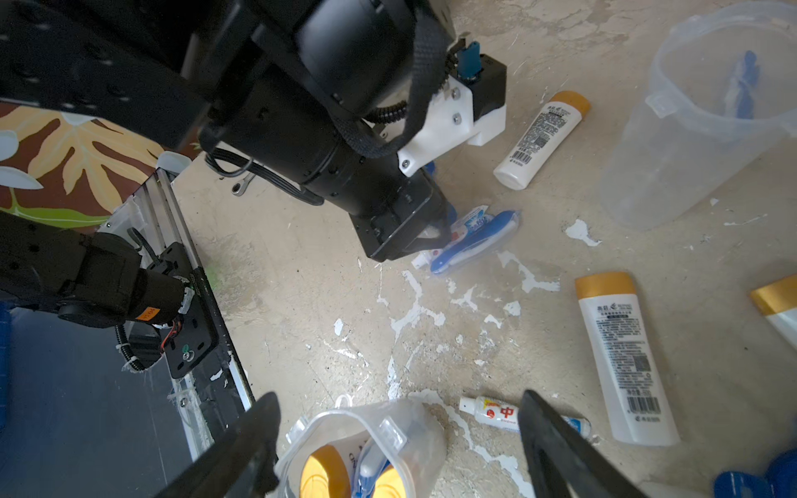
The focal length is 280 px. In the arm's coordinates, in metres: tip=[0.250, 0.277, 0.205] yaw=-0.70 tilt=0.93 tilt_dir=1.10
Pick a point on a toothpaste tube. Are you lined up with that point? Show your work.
Toothpaste tube: pixel (494, 412)
Going straight down, the gripper lands at: (458, 394)
Gap right in the picture ≈ 0.030 m
Gap up in the picture ≈ -0.011 m
Picture right, in the arm's axes = (cos(yaw), sin(yaw)) = (cos(-0.70), sin(-0.70)) = (0.765, -0.644)
Picture up, in the arm's axes = (-sin(yaw), cos(yaw)) = (0.644, 0.765)
Move = gap right · picture right + gap up · picture up = 0.030 · (0.765, -0.644) + (-0.011) · (0.644, 0.765) = (0.016, -0.028) m
New position = tip + move = (0.250, 0.277) + (0.016, -0.028) = (0.266, 0.249) m
Length of the move = √(0.016² + (-0.028)²) = 0.032 m
Lined up (within 0.02 m)? 0.032 ≥ 0.02, so no
